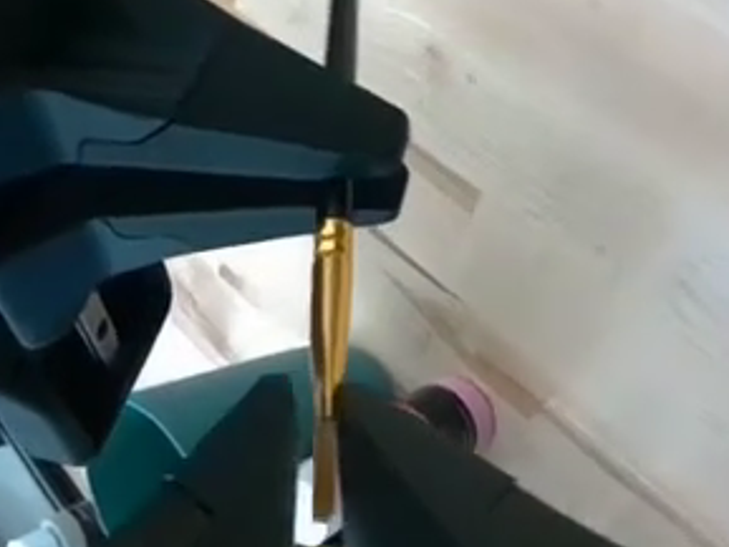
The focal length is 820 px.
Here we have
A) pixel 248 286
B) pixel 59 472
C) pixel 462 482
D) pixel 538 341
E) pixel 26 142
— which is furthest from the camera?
pixel 59 472

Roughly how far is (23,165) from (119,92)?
0.066 feet

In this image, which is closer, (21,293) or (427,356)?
(21,293)

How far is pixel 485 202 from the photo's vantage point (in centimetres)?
32.2

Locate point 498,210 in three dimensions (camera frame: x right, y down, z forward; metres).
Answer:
(0.049, -0.024, 0.320)

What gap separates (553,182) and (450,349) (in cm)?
8.6

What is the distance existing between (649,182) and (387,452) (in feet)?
0.732

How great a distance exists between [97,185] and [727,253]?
0.205 meters

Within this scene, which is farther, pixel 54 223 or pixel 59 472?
pixel 59 472

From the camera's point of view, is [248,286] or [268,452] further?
[248,286]

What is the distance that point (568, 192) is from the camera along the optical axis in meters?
0.301

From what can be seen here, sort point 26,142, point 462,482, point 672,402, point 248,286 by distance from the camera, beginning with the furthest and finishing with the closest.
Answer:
point 248,286 > point 672,402 > point 26,142 > point 462,482

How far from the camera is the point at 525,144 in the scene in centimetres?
30.7

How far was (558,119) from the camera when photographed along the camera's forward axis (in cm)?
29.6

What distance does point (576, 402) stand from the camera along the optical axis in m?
0.319

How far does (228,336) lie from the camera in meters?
0.443

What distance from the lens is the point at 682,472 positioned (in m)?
0.300

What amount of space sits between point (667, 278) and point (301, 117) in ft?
0.635

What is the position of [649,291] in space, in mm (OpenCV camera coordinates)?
(94, 6, 291)

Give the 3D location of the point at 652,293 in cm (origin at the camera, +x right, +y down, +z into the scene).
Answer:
(9.4, 0.7, 29.1)

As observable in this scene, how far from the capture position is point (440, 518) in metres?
0.070

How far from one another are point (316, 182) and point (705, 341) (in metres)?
0.194

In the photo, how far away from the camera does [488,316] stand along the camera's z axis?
335mm
